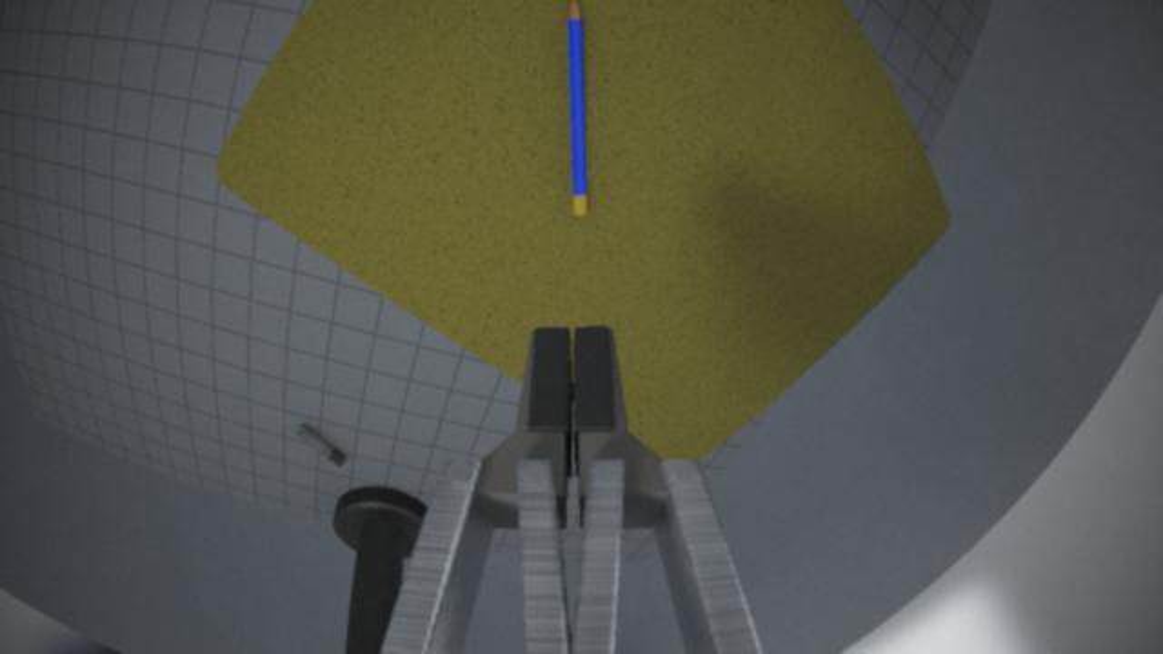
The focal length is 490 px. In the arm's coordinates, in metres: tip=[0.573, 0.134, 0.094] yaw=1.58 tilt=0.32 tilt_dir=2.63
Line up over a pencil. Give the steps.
Pencil: pixel (576, 109)
Where the gripper would land: (529, 183)
Offset right in the picture ≈ 0.026 m
Offset up in the picture ≈ 0.041 m
Picture right, in the arm's axes = (cos(yaw), sin(yaw)) = (cos(1.58), sin(1.58)) = (-0.009, 1.000)
Picture up, in the arm's axes = (-sin(yaw), cos(yaw)) = (-1.000, -0.009)
Move = offset right * picture right + offset up * picture up = 0.026 * (-0.009, 1.000) + 0.041 * (-1.000, -0.009) = (-0.041, 0.026) m
New position = tip + move = (0.573, 0.134) + (-0.041, 0.026) = (0.532, 0.160) m
Distance to move = sqrt((-0.041)^2 + 0.026^2) = 0.049 m
Lined up already (within 0.02 m)? 0.049 >= 0.02, so no
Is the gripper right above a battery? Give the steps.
Battery: pixel (320, 444)
Where the gripper would land: (529, 183)
Offset right in the picture ≈ -0.172 m
Offset up in the picture ≈ -0.173 m
Picture right, in the arm's axes = (cos(yaw), sin(yaw)) = (cos(1.58), sin(1.58)) = (-0.009, 1.000)
Picture up, in the arm's axes = (-sin(yaw), cos(yaw)) = (-1.000, -0.009)
Move = offset right * picture right + offset up * picture up = -0.172 * (-0.009, 1.000) + (-0.173) * (-1.000, -0.009) = (0.175, -0.170) m
New position = tip + move = (0.573, 0.134) + (0.175, -0.170) = (0.748, -0.036) m
Distance to move = sqrt(0.175^2 + (-0.170)^2) = 0.244 m
Lined up (within 0.02 m)? 0.244 >= 0.02, so no
